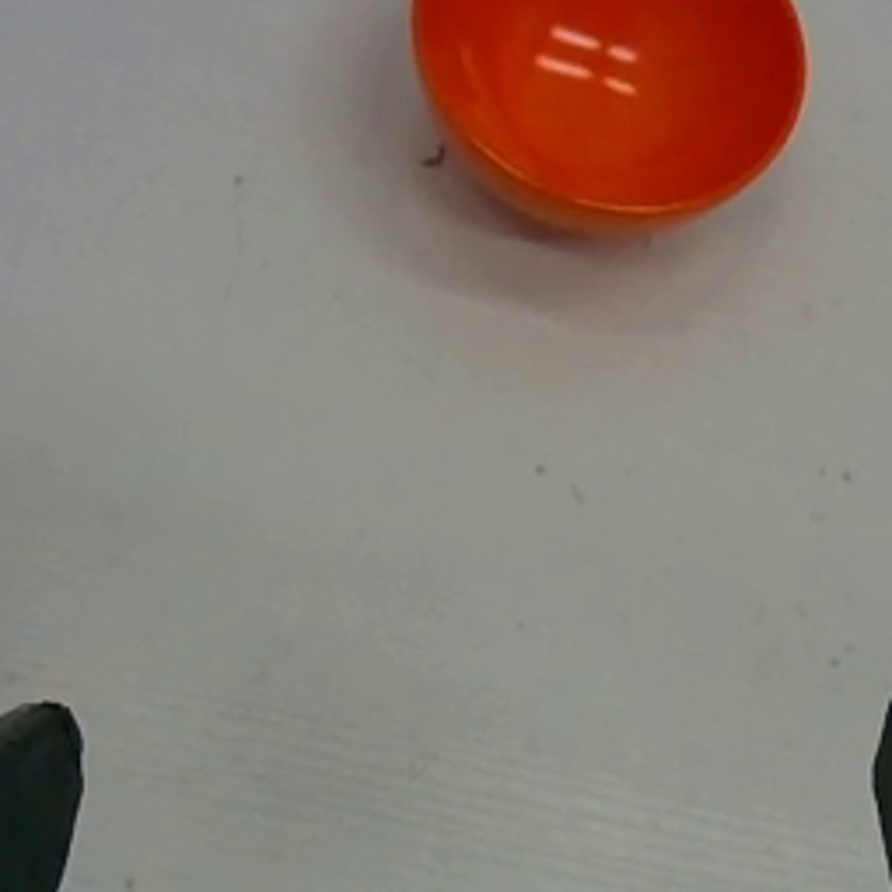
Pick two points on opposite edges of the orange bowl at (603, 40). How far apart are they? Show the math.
Physical size ≈ 11.3 cm
Edge pixels: (411, 48), (806, 48)
Apparent size = 806 − 411 = 395 px
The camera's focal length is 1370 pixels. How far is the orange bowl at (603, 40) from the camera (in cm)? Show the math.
Depth = focal length × physical size ÷ apparent size = 1370 × 11.3 ÷ 395 = 39.2 cm
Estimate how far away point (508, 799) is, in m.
0.366
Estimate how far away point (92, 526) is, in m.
0.365
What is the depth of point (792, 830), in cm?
37.9
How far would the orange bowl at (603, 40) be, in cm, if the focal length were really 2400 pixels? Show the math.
Depth = focal length × physical size ÷ apparent size = 2400 × 11.3 ÷ 395 = 68.7 cm
